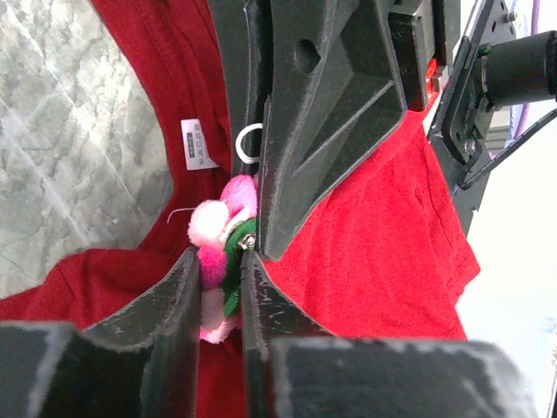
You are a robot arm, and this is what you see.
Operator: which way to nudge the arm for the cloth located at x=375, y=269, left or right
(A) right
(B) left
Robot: A
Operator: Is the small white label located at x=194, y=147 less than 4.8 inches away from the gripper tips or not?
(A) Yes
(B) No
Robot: A
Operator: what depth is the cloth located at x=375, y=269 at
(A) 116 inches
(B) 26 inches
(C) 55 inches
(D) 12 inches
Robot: D
